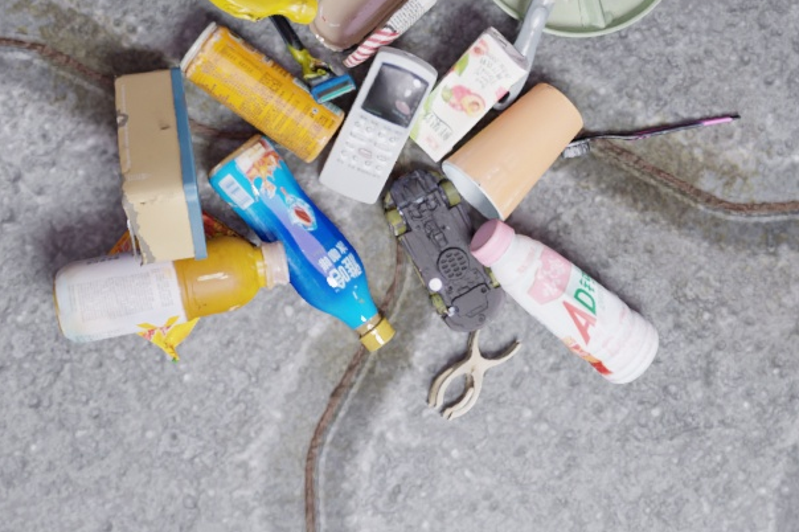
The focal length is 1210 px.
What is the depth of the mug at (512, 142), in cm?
112.6
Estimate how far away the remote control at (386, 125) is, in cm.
109.2
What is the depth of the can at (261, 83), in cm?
109.1
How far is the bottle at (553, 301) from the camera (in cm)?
110.9
